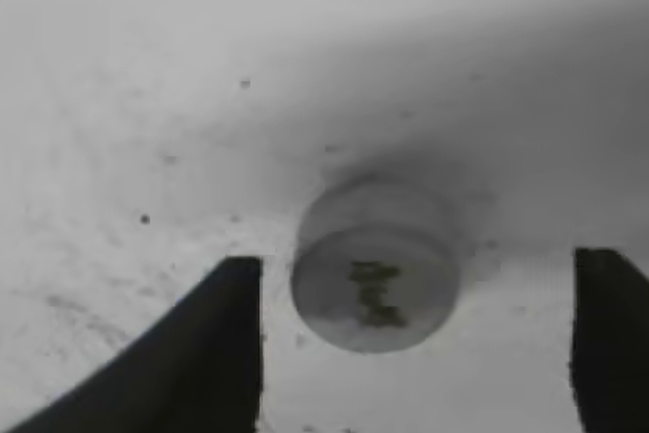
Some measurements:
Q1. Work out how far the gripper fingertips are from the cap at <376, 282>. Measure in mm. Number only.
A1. 9

